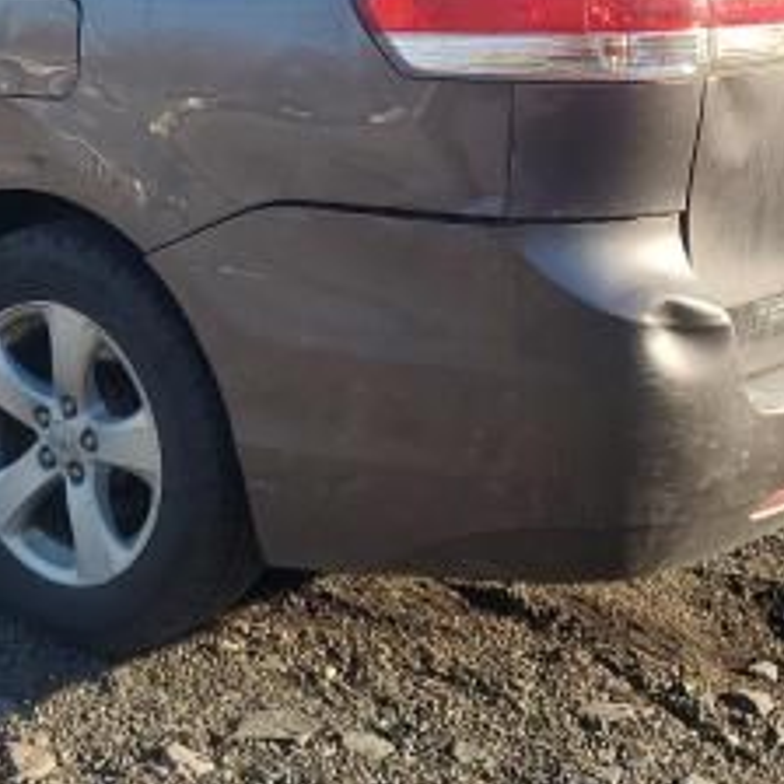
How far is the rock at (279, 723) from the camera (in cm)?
321.3
